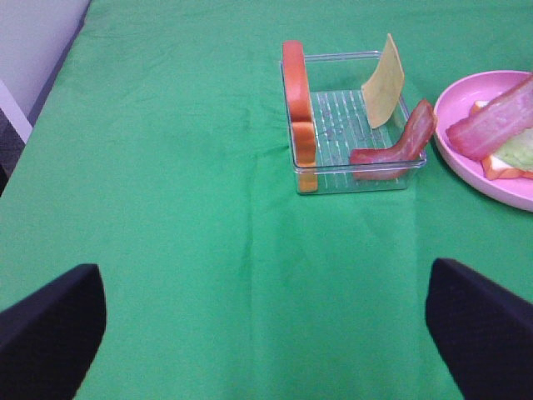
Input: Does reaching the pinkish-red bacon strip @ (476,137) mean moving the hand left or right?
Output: right
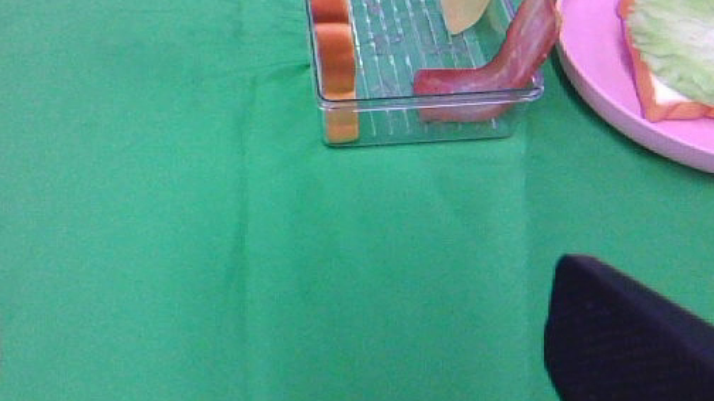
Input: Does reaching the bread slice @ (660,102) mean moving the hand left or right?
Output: right
